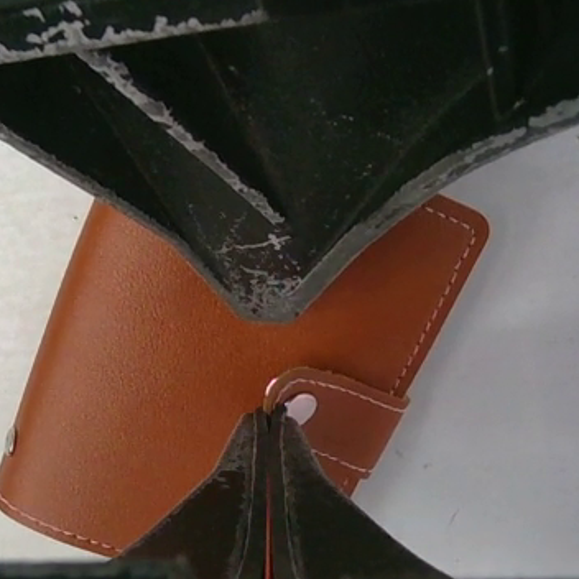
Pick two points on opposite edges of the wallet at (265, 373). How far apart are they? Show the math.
True size ≈ 7.9 cm
Opposite edges: (56, 300), (398, 420)
Apparent size = √((398 − 56)² + (420 − 300)²) = 362 px
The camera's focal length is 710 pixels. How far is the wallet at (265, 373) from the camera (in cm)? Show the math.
Distance = focal length × true size ÷ apparent size = 710 × 7.9 ÷ 362 = 15.5 cm
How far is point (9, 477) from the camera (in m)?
0.159
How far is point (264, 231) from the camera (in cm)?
11.3
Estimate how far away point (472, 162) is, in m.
0.074
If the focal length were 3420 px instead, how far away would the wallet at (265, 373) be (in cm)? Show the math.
Distance = focal length × true size ÷ apparent size = 3420 × 7.9 ÷ 362 = 74.6 cm
